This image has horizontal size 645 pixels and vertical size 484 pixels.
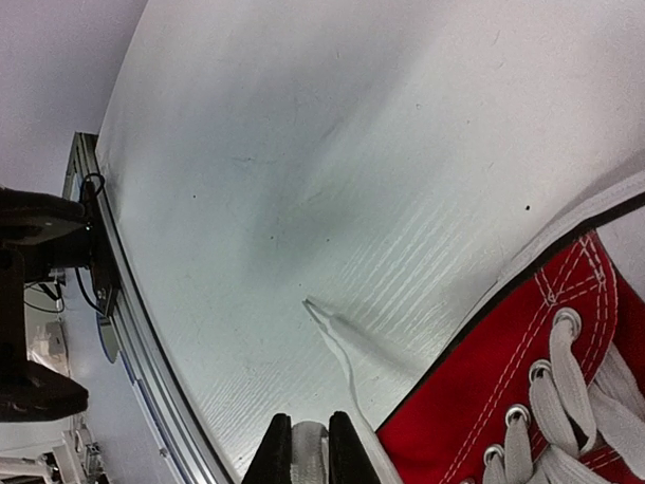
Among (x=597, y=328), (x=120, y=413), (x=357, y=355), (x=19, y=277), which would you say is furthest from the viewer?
(x=120, y=413)

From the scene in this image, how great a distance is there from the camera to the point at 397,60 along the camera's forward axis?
15.4 cm

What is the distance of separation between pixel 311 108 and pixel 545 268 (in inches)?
5.68

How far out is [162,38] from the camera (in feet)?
1.056

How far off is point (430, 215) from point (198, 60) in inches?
9.41

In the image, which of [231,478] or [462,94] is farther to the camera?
[231,478]

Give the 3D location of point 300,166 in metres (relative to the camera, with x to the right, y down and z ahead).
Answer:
(-0.012, -0.041, 0.195)

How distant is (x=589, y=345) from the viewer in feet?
0.245

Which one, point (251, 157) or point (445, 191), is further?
point (251, 157)

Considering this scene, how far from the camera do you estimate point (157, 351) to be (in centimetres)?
32.1

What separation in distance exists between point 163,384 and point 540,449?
0.318m

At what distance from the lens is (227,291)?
0.796ft

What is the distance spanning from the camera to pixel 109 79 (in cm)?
42.6

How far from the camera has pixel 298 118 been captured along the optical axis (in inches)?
7.68

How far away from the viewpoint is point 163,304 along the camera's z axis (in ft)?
1.032

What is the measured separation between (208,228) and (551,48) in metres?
0.235

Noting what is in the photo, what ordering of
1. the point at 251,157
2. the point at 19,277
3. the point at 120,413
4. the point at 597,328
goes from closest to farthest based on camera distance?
the point at 597,328
the point at 19,277
the point at 251,157
the point at 120,413

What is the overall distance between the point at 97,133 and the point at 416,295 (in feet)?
1.784

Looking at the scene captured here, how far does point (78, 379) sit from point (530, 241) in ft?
2.644

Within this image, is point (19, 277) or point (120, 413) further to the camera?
point (120, 413)

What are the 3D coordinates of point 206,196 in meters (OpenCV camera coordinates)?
(-0.085, -0.034, 0.257)

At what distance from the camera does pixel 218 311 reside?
0.252m

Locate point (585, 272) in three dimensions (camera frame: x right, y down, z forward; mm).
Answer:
(69, 8, 79)
